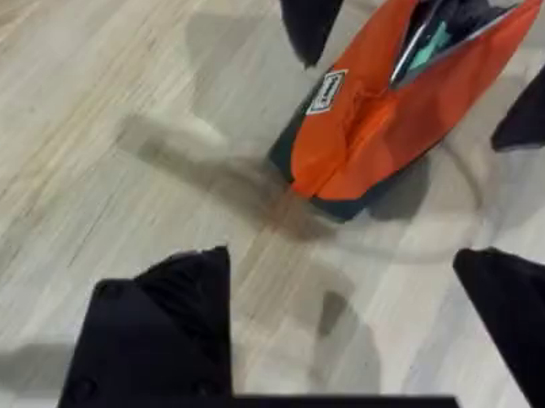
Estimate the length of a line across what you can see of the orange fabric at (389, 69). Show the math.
Physical size ~ 9.0 cm
Edges: (353, 40), (457, 122)
Size in pixels = sqrt((457 - 353)**2 + (122 - 40)**2) = 132 px
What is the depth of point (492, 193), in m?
0.389
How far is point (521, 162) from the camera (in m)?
0.403
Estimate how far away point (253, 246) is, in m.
0.341
